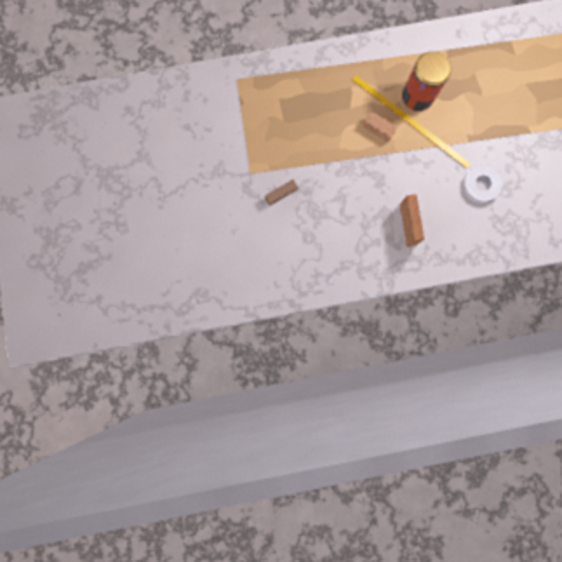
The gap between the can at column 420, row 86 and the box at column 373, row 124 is 5.8 centimeters.
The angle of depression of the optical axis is 84°.
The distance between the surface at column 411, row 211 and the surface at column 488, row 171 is 19.2 centimeters.
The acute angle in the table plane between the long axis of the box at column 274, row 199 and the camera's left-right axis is 31°.
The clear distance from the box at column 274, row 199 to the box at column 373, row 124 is 17.9 centimeters.
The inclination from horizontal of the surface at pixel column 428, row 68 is 2°.
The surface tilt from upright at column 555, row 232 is 90°.
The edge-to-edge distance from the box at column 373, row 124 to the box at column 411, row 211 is 12.6 centimeters.
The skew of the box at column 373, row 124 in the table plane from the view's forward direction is 54°.
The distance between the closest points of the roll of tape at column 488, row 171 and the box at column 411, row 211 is 11.0 centimeters.
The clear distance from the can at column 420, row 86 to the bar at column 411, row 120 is 1.2 centimeters.
